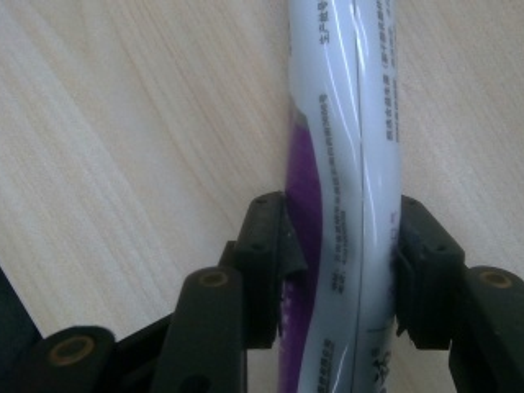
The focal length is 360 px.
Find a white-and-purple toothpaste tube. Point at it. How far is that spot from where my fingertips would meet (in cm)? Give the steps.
Where the fingertips would meet: at (327, 217), depth: about 11.2 cm
White-and-purple toothpaste tube: at (344, 171), depth: about 7.8 cm
Forward = object depth - fingertip depth = 7.8 - 11.2 = -3.4 cm
Right of the fingertips: about 0.1 cm
Down from the fingertips: about -1.2 cm
Distance = sqrt(forward^2 + right^2 + down^2) = sqrt((-3.4)^2 + 0.1^2 + (-1.2)^2) = 3.6 cm
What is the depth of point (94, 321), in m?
0.120
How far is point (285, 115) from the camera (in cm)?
11.3
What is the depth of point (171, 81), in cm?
11.4
